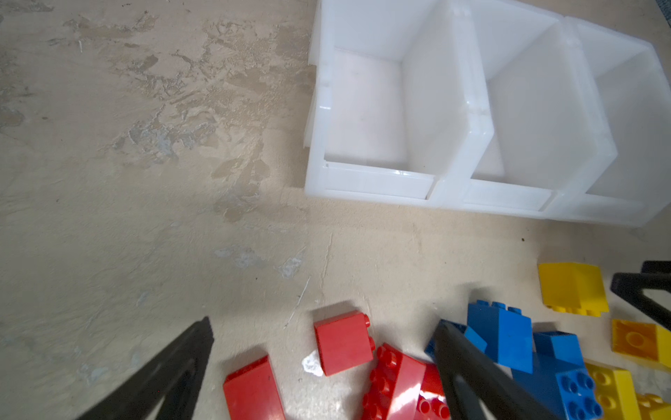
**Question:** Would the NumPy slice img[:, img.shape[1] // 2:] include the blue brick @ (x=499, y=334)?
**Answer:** Yes.

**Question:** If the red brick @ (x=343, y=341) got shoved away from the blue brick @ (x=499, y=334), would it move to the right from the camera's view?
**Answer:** No.

